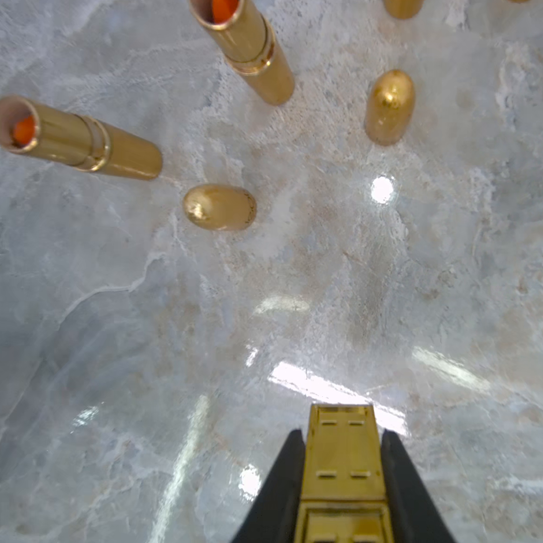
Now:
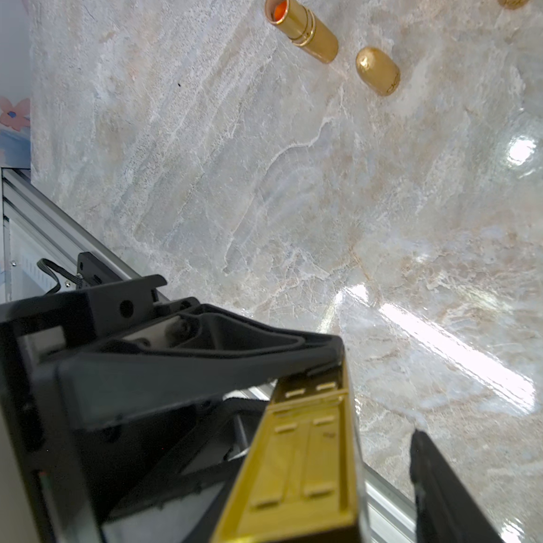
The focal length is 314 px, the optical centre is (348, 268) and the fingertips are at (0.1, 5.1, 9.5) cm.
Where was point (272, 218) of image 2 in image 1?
[78, 394]
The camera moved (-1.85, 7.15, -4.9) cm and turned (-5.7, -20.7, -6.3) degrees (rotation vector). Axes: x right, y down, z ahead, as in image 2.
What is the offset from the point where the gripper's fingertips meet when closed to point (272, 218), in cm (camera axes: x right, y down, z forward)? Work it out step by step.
Match in image 1: (78, 394)
Lens distortion: small, but non-square pixels can throw off triangulation
Depth by eye ≈ 26.9 cm
Right of the camera ≈ -6.4 cm
Down from the camera ≈ -3.9 cm
From the fingertips = (right, down, depth) - fingertips = (-6.4, -3.9, 26.9) - (0.1, 5.1, 9.5) = (-6.5, -9.0, 17.4) cm
Would closing now pinch that exact spot? no
